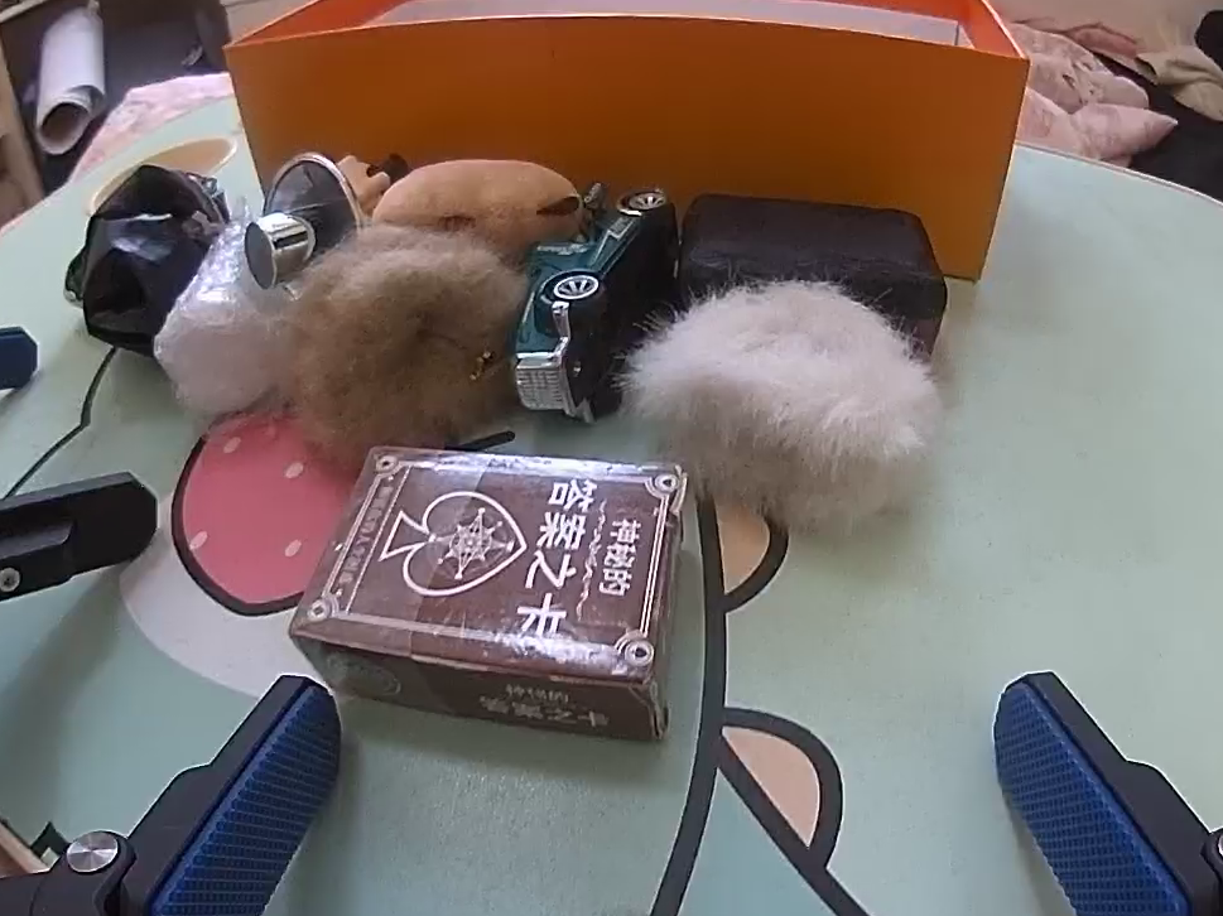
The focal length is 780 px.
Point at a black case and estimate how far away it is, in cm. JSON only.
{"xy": [808, 251], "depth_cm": 16.2}
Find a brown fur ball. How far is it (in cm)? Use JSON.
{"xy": [405, 347], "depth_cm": 14.5}
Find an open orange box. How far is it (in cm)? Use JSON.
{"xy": [617, 81], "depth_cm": 18.7}
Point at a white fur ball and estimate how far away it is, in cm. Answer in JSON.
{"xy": [781, 395], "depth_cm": 12.9}
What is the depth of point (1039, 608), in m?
0.13
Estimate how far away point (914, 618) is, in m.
0.13
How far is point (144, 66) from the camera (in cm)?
135.1
